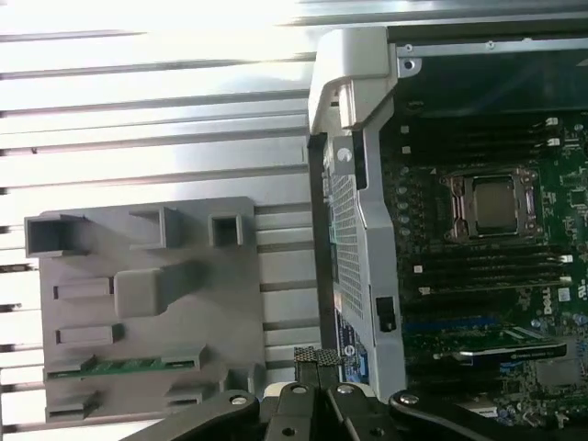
Question: Is pixel (359, 257) at a shallower depth than the grey holder tray seen at (230, 311)? (Y/N)
Answer: Y

Question: Along the camera's viewing axis, how much farther is pixel (135, 39) than pixel (401, 46)? Reply in plain English.
Answer: Depth-wise, pixel (135, 39) exceeds pixel (401, 46) by 16.4 cm.

Question: Give the 3D distance separating the grey holder tray seen at (230, 311) and pixel (135, 39). Reply in plain English.
Answer: The Euclidean distance from the grey holder tray seen at (230, 311) to pixel (135, 39) measures 29.9 cm.

Question: What is the true 3D distance from pixel (421, 26) to pixel (259, 410)? Reply in plain English.
Answer: The real-world distance between pixel (421, 26) and pixel (259, 410) is approximately 22.1 cm.

Question: nearer the camera? pixel (242, 165) or pixel (421, 26)
Reply in plain English.
Answer: From the camera's viewpoint, the closer of pixel (242, 165) and pixel (421, 26) is pixel (421, 26).

Question: Ranking pixel (273, 199) and pixel (259, 410) by distance from the camera, which comes out farther? Reply in plain English.
Answer: Of pixel (273, 199) and pixel (259, 410), the camera is farther from pixel (273, 199).

